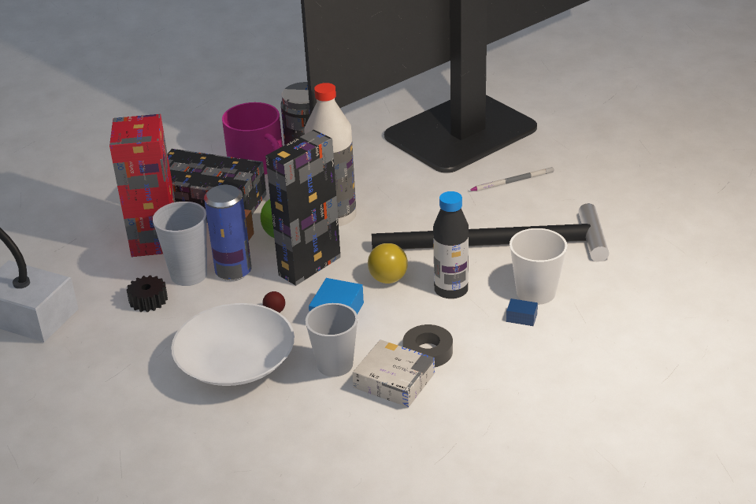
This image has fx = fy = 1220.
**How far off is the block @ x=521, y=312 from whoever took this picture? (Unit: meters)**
I'd estimate 1.63 m.

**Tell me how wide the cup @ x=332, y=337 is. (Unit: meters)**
Just about 0.06 m.

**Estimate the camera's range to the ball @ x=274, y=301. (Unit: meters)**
I'd estimate 1.66 m.

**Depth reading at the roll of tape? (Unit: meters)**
Estimated at 1.61 m.

